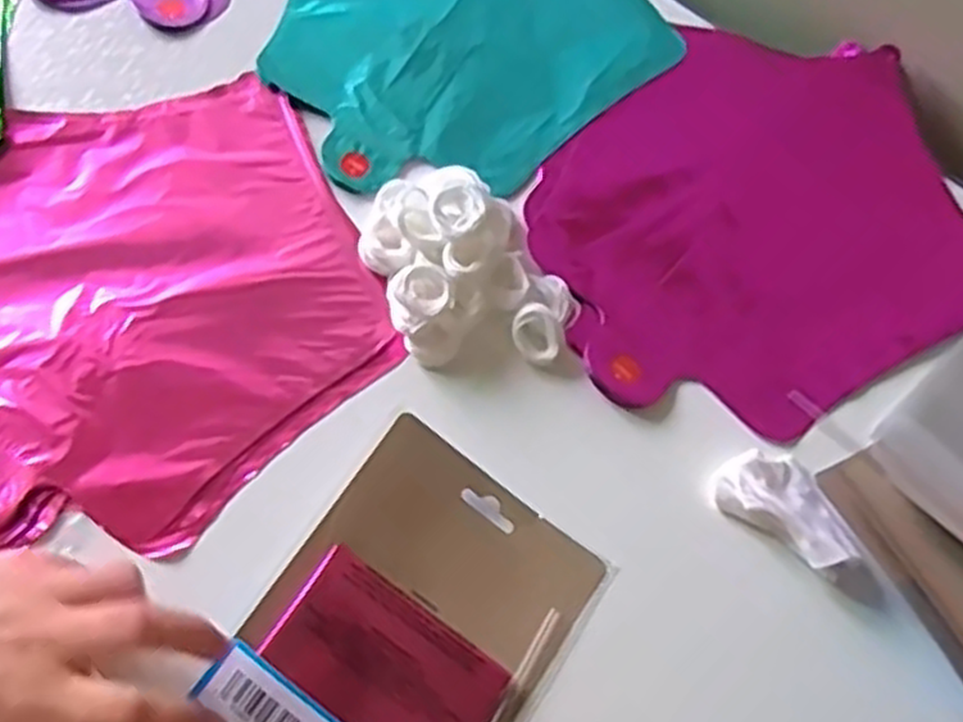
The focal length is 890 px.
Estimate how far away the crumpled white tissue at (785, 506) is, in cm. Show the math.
Edges: (718, 468), (862, 557)
Real size ≈ 7.7 cm
Apparent size = √((862 - 718)² + (557 - 468)²) = 169 px
Depth = focal length × real size / apparent size = 890 × 7.7 / 169 = 40.6 cm
